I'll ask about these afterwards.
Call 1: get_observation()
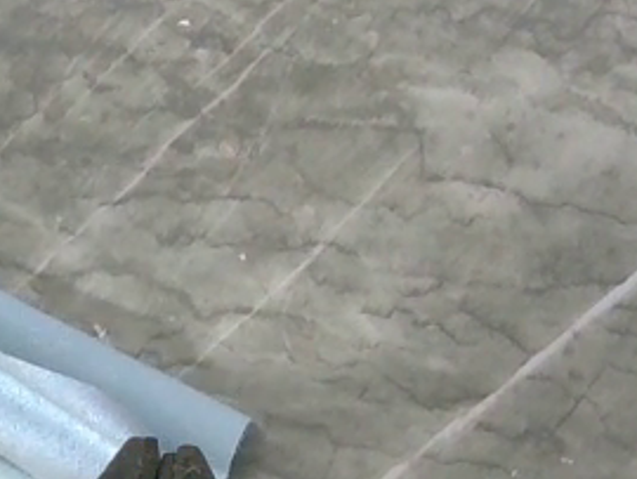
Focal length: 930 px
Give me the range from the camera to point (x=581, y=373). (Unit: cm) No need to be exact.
17 centimetres.
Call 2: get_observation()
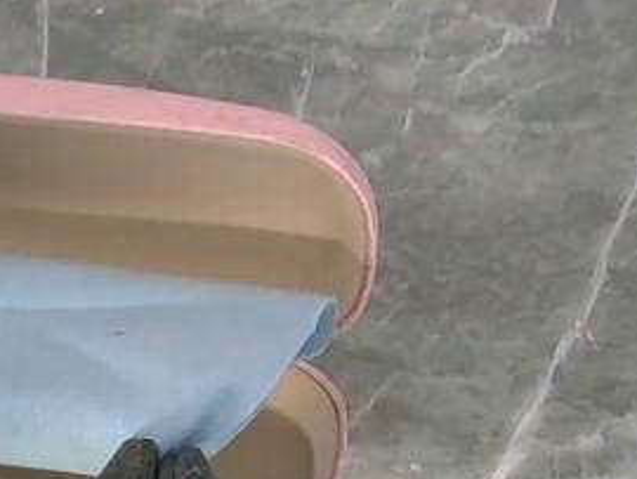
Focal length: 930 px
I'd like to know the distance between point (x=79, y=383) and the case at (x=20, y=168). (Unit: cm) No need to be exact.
6 centimetres.
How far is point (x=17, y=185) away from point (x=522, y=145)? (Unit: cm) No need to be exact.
11 centimetres.
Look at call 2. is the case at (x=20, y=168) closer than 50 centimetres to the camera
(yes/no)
Yes.
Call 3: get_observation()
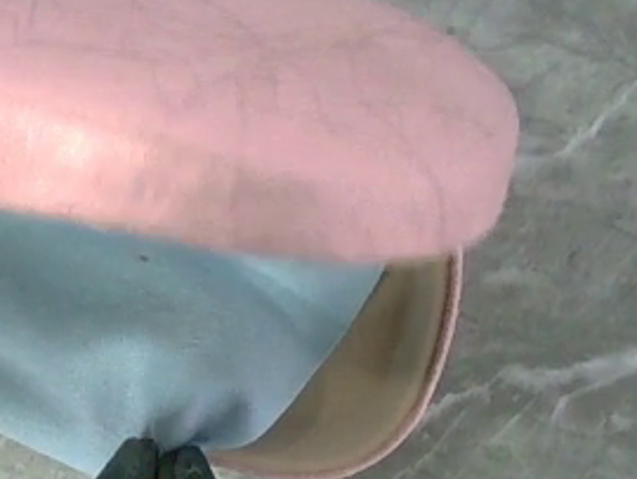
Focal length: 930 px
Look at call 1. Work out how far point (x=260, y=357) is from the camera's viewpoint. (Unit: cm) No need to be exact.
17 centimetres.
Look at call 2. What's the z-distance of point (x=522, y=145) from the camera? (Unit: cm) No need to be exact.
22 centimetres.
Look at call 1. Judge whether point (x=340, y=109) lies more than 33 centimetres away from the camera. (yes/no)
No.
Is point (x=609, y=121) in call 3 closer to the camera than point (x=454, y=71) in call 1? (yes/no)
Yes.
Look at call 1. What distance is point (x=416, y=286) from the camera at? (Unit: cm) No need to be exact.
17 centimetres.
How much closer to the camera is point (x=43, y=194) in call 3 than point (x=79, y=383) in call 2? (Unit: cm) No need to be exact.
6 centimetres.
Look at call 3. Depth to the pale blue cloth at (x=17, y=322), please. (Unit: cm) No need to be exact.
15 centimetres.
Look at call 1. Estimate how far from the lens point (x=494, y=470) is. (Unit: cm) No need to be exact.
17 centimetres.
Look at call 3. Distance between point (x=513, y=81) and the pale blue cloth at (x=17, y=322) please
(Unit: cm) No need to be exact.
9 centimetres.
